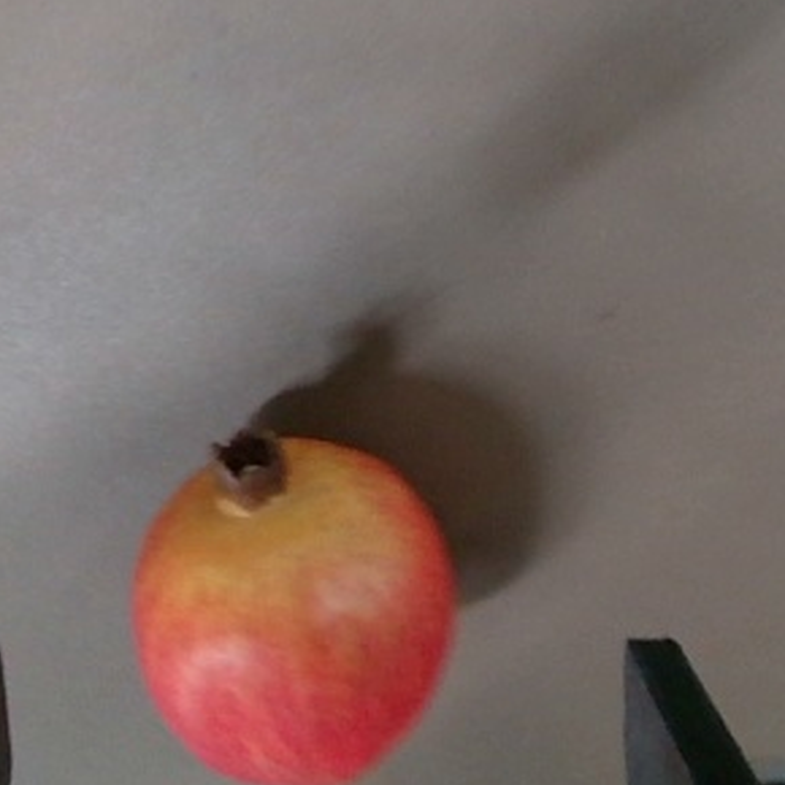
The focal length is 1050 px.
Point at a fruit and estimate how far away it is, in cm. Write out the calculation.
Position in the image: (296, 615)
Endpoints: (239, 781), (343, 447)
Apparent size = sqrt((343 - 239)^2 + (781 - 447)^2) = 350 px
Actual size: about 7.6 cm
Depth = focal length * actual size / apparent size = 1050 * 7.6 / 350 = 22.8 cm
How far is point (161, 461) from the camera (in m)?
0.28
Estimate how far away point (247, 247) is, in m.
0.26
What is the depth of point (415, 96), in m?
0.23
